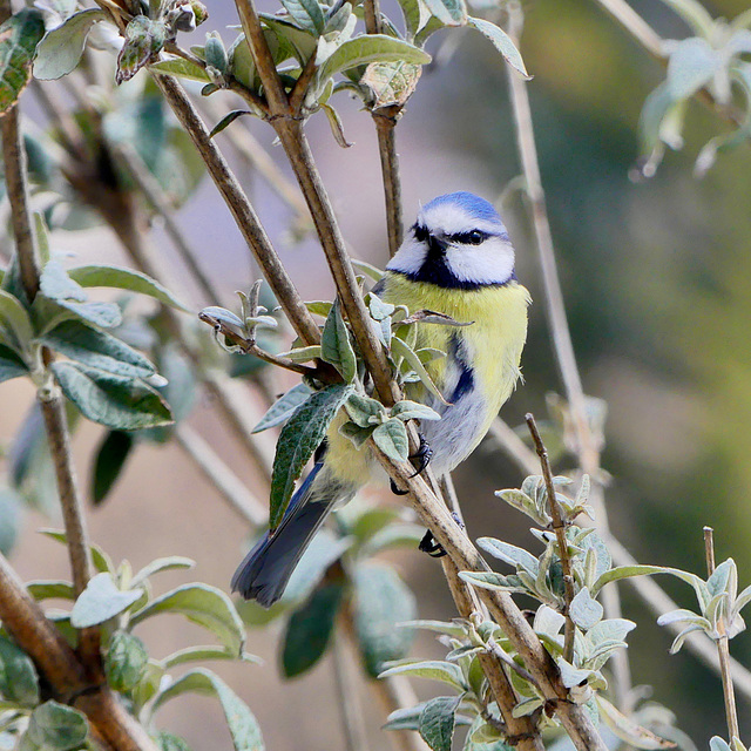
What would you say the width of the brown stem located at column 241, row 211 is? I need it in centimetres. Around 0.4 centimetres, I'd say.
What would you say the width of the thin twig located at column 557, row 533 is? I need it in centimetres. Around 0.2 centimetres, I'd say.
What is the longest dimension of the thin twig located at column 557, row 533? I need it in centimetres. Maybe 5.5 centimetres.
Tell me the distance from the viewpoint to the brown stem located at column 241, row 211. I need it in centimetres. I'd estimate 31.8 centimetres.
